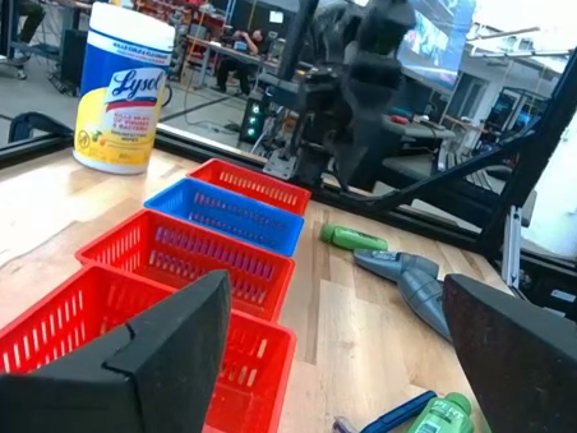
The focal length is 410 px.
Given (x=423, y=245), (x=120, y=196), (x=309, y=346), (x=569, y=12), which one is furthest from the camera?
(x=569, y=12)

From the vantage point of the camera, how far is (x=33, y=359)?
0.23 m

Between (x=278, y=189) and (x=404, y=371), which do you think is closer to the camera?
(x=404, y=371)

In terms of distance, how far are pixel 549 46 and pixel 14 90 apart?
395.2 centimetres

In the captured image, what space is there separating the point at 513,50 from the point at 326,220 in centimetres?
338.5

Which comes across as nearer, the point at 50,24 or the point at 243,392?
the point at 243,392

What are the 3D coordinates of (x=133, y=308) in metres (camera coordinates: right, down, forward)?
(-0.100, 0.059, 0.268)

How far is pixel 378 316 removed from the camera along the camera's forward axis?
0.44m

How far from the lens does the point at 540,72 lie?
3147 millimetres

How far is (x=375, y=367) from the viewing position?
0.36 m

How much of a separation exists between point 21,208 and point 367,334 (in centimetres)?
36.2

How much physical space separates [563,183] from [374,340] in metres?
2.87

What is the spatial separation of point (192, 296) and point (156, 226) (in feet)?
0.97

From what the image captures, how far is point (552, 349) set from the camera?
66 mm

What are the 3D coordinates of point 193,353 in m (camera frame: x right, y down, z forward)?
(-0.018, 0.026, 0.080)

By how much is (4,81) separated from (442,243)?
3.33 m

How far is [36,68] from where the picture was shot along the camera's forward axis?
11.162 ft

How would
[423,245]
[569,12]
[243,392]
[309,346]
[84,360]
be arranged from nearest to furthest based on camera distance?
[84,360] → [243,392] → [309,346] → [423,245] → [569,12]

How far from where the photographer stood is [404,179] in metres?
0.79

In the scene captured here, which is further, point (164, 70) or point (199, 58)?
point (199, 58)

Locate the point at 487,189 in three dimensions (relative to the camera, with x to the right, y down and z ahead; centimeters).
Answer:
(37.8, -5.1, 77.3)

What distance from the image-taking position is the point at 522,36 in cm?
317.2

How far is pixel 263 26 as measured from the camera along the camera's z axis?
3702mm
